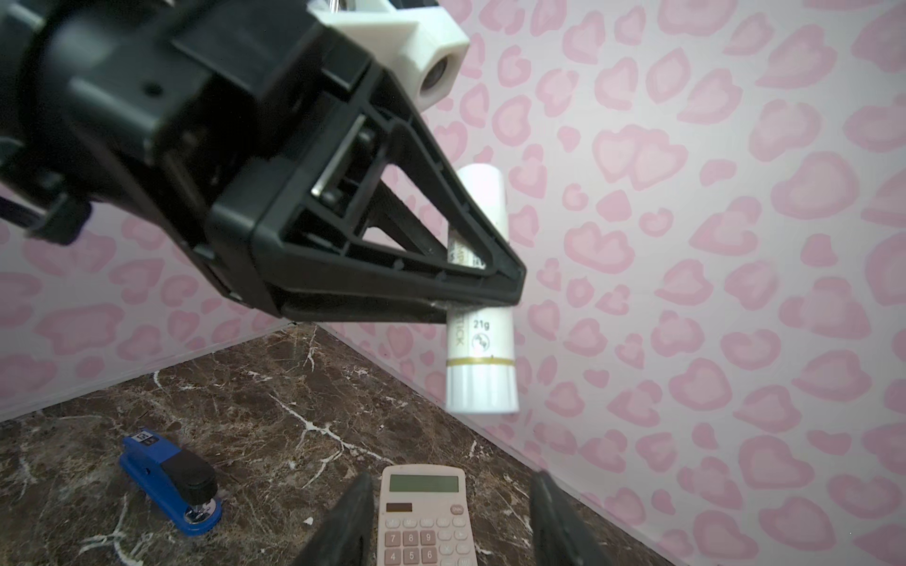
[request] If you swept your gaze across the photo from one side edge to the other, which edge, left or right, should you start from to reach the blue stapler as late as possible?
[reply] Right
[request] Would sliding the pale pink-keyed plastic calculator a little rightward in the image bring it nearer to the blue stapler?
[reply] No
